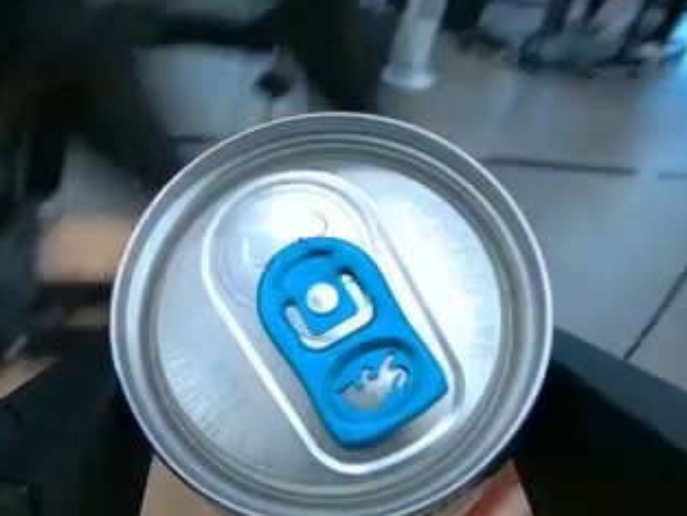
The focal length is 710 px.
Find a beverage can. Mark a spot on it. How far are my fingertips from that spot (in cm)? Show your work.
Where the fingertips would meet: pixel (335, 334), depth: about 10.9 cm
Beverage can: pixel (332, 328), depth: about 8.4 cm
Forward = object depth - fingertip depth = 8.4 - 10.9 = -2.5 cm
Right of the fingertips: about -0.3 cm
Down from the fingertips: about -0.5 cm
Distance = sqrt(forward^2 + right^2 + down^2) = sqrt((-2.5)^2 + (-0.3)^2 + (-0.5)^2) = 2.6 cm
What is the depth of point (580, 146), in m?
3.455
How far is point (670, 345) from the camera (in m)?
2.201
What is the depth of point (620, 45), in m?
4.622
